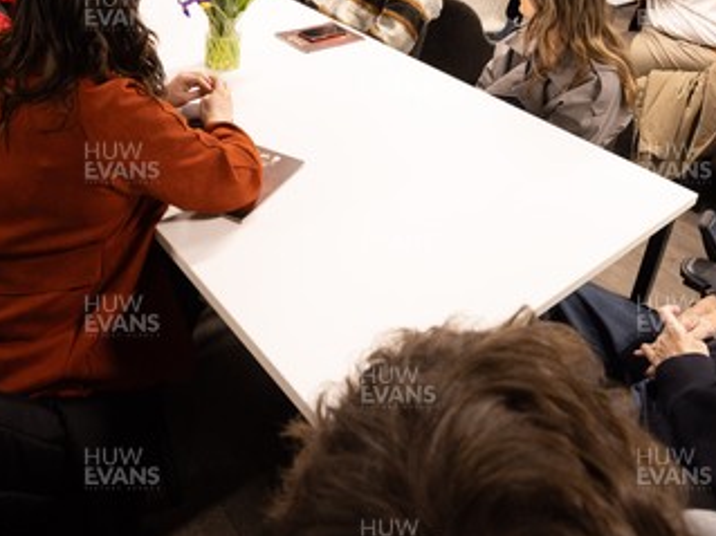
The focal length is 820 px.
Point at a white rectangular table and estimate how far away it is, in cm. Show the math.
Location: (389, 198)
Endpoints: (169, 216), (654, 247)
Size in pixels = sqrt((654 - 169)^2 + (247 - 216)^2) = 486 px
True size: about 95.1 cm
Distance from the camera = focal length * true size / size in pixels = 820 * 95.1 / 486 = 160.5 cm
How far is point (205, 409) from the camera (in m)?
1.960
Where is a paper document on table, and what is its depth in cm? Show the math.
Location: (319, 37)
Endpoints: (281, 39), (362, 37)
Size in pixels = sqrt((362 - 281)^2 + (39 - 37)^2) = 81 px
True size: about 23.7 cm
Distance from the camera = focal length * true size / size in pixels = 820 * 23.7 / 81 = 239.9 cm
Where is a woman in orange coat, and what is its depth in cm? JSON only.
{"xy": [57, 198], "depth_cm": 134.7}
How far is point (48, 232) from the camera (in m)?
1.363
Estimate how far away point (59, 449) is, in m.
1.268
